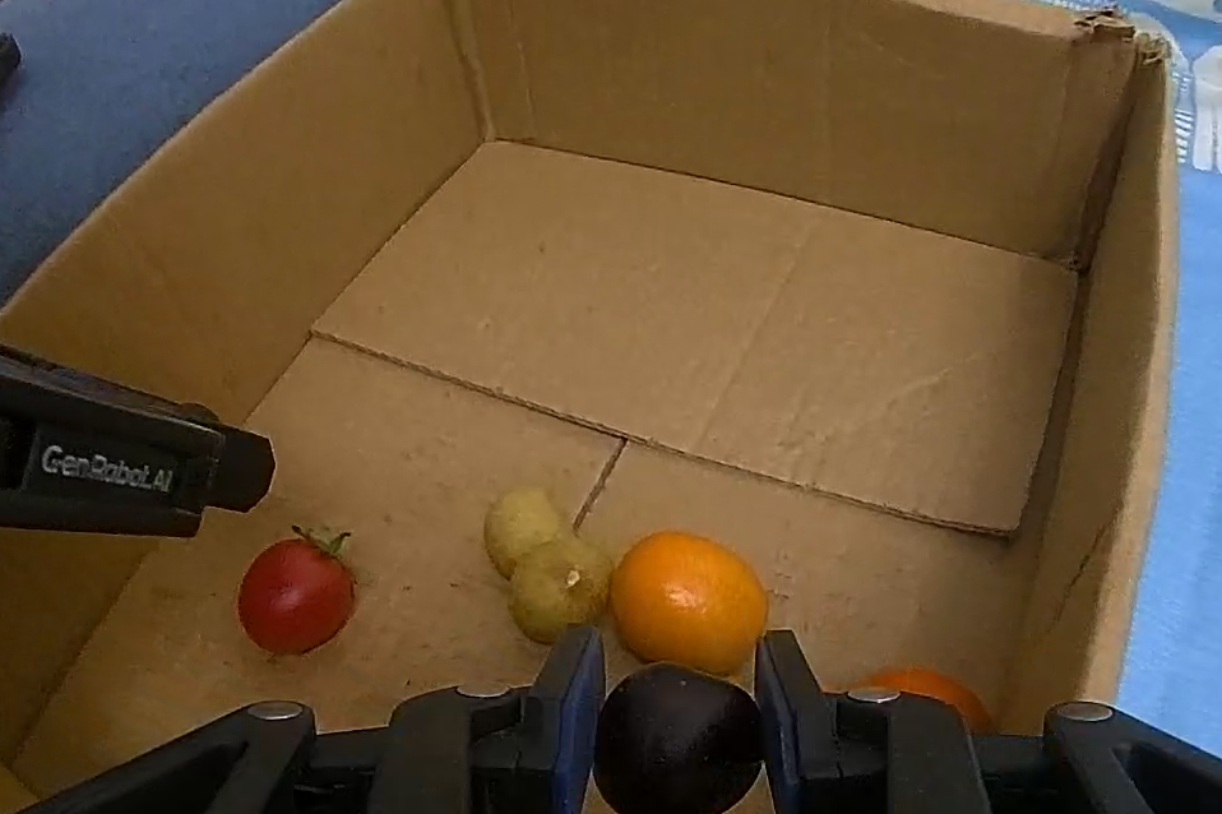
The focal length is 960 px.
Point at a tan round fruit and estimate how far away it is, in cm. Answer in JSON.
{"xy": [565, 576], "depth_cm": 24.8}
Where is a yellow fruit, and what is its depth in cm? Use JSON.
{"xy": [686, 599], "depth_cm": 23.6}
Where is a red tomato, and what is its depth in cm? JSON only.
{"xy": [296, 593], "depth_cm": 25.1}
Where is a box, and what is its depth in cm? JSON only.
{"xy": [792, 264], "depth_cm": 35.2}
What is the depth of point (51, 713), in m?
0.251
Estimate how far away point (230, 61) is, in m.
0.319
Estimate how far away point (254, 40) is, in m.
0.327
